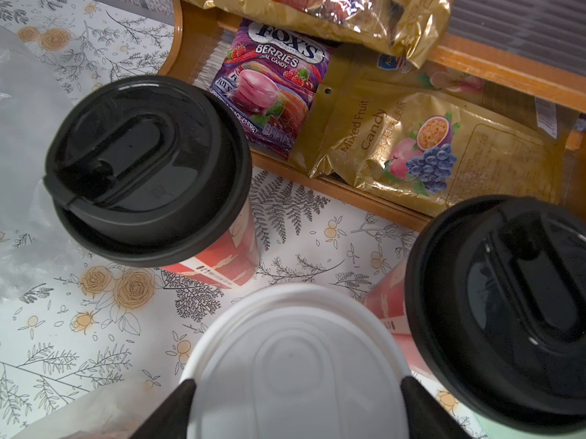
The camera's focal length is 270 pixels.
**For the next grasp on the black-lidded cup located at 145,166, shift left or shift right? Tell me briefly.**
For the black-lidded cup located at 145,166, it's left.

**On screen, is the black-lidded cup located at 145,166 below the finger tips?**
No.

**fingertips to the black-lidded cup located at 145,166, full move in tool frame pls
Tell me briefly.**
It's 6.2 cm left, 6.5 cm up and 4.7 cm forward.

